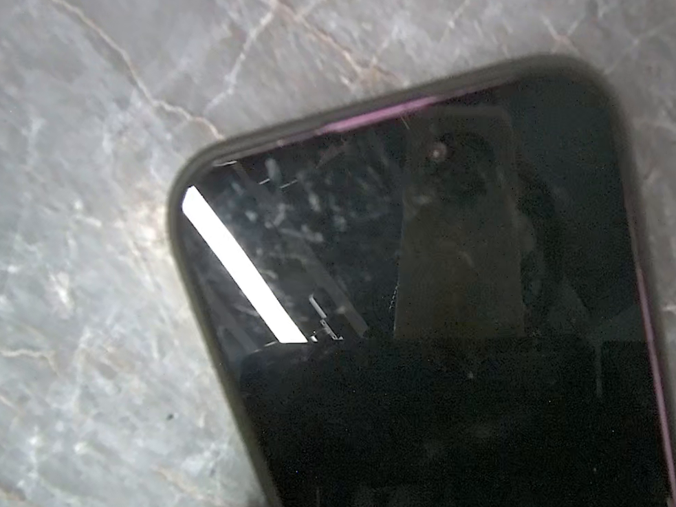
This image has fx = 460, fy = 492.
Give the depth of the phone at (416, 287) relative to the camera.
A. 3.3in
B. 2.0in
A
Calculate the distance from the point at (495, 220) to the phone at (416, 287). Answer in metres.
0.018m
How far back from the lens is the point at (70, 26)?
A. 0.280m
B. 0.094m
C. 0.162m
B
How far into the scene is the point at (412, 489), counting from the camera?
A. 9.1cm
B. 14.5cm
A
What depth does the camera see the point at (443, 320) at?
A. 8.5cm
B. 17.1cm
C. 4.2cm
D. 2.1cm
A
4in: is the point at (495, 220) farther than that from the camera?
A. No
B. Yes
A
